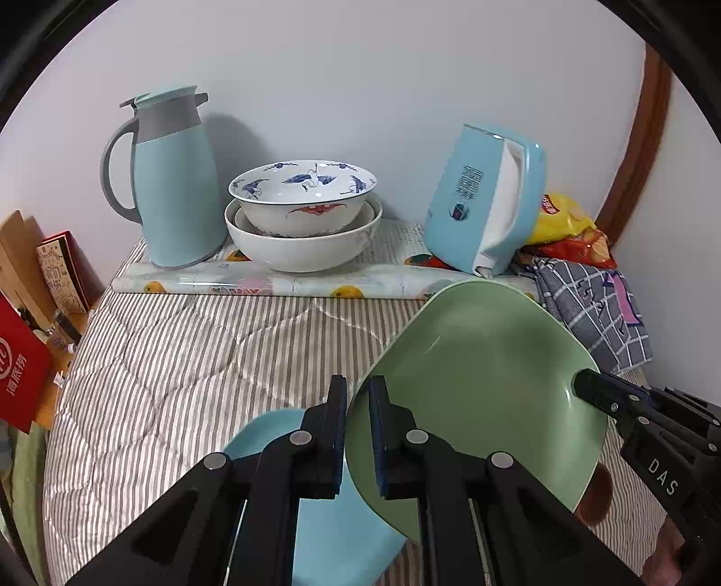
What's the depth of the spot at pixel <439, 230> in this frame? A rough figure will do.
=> 36 centimetres
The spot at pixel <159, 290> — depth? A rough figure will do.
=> 28 centimetres
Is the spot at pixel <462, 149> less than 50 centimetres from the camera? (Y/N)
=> Y
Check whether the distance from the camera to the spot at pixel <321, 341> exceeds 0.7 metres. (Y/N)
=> N
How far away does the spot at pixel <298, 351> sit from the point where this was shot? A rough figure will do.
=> 27 centimetres
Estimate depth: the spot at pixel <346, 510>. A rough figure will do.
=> 17 centimetres
